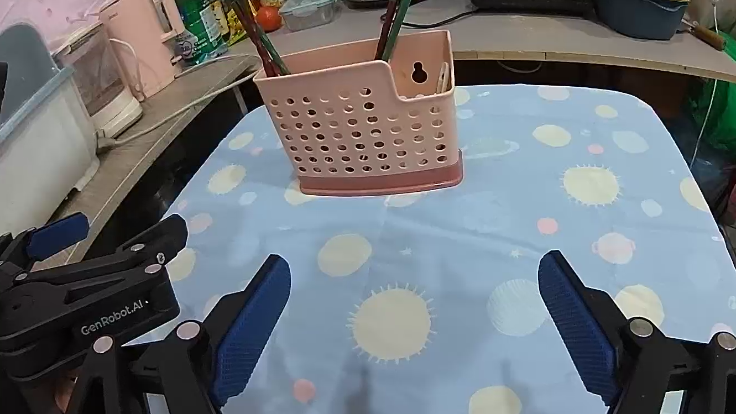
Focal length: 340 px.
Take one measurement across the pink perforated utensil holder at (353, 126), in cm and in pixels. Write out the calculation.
Physical size ≈ 15.8 cm
Edge pixels: (349, 43), (370, 194)
Size in the image = sqrt((370 - 349)^2 + (194 - 43)^2) = 152 px
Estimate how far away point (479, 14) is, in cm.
69.3
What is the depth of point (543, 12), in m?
0.675
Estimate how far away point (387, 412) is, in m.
0.192
